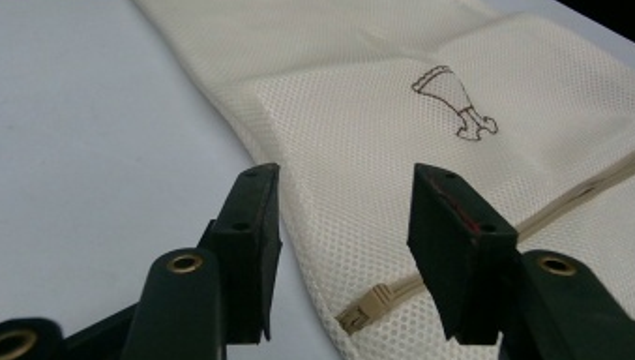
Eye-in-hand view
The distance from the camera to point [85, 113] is 26.0 cm.
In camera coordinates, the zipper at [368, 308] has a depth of 19.8 cm.
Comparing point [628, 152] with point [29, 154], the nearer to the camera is point [29, 154].
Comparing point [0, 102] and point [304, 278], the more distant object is point [0, 102].
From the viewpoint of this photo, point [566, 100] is 38.2 cm away.
